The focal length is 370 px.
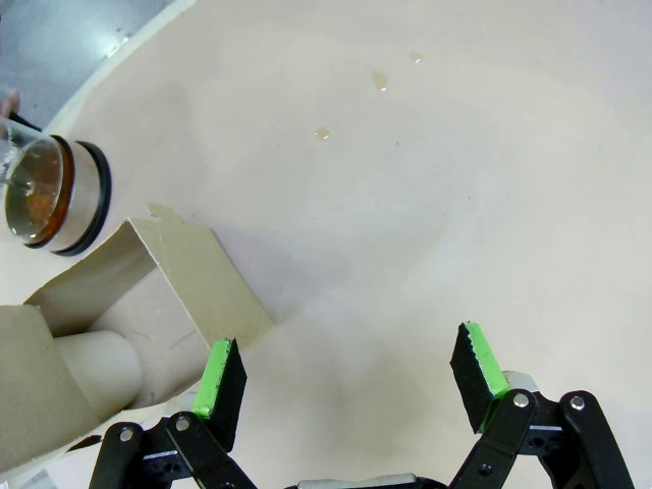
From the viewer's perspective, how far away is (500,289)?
8.78 inches

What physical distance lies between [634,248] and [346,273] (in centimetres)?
22.0

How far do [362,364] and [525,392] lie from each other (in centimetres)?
15.3

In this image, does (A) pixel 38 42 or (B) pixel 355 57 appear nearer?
(B) pixel 355 57

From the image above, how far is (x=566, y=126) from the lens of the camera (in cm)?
22.0

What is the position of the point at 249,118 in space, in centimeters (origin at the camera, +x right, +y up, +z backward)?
(-5.6, 9.5, -25.4)

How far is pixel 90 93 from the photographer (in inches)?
10.99

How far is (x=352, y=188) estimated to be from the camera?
0.789 ft

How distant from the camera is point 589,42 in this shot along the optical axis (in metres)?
0.218

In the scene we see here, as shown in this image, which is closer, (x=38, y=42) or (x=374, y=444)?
(x=374, y=444)

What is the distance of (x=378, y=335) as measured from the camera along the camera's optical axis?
0.233 metres

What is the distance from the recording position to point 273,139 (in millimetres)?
250

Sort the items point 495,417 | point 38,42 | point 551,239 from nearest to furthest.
1. point 495,417
2. point 551,239
3. point 38,42

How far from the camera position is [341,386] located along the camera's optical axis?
0.234m

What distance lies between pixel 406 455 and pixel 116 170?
1.028ft

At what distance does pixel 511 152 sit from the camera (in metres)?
0.226

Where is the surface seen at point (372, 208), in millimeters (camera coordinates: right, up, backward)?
(30, 27, -238)

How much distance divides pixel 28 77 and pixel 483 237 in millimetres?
2308

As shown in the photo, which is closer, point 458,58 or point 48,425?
point 48,425

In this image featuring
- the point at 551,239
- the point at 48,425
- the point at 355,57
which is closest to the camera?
the point at 48,425

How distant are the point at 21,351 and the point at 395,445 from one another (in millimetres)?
239

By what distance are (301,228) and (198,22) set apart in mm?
207

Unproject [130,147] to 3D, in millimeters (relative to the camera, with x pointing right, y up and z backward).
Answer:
(-160, 85, -268)
